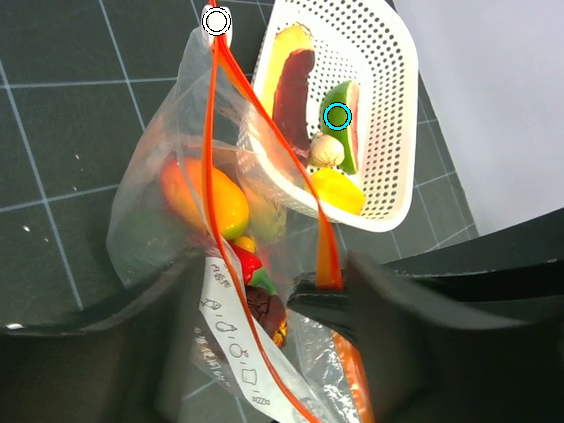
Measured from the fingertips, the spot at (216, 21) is 9.6 cm away.
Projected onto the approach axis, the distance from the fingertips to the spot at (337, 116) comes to 32.4 cm.
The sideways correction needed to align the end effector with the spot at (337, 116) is 8.0 cm to the right.
